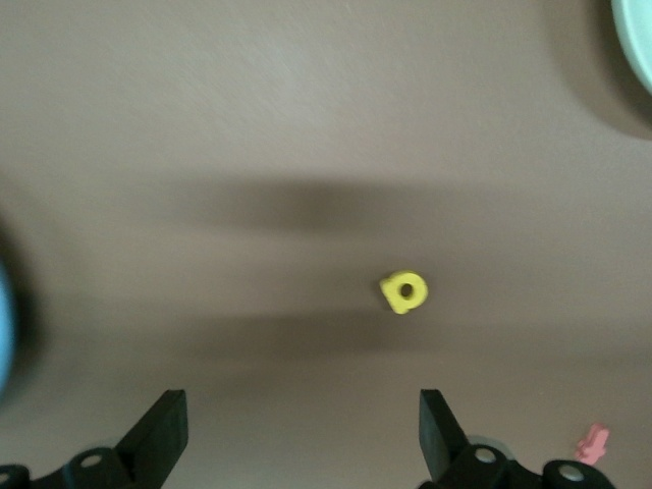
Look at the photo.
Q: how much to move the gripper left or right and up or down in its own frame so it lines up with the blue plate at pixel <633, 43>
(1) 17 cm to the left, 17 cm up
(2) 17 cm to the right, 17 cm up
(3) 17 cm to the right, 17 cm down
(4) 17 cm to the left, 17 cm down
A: (2)
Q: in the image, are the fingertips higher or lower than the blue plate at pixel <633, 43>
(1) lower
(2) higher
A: (1)
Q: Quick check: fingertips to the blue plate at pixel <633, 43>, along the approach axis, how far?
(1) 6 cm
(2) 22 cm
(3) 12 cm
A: (1)
